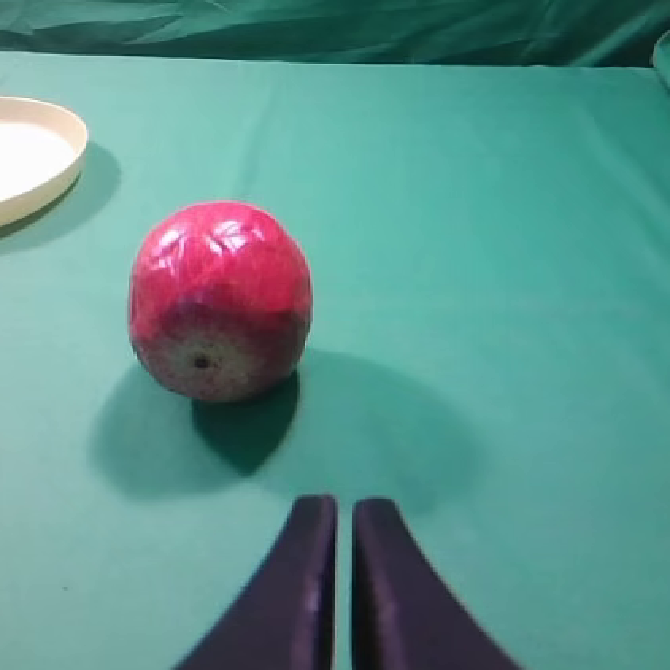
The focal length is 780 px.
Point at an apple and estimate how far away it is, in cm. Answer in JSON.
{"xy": [221, 281], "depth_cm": 28.9}
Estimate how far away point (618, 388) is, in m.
0.348
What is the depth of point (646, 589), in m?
0.268
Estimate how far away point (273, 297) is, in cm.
29.7
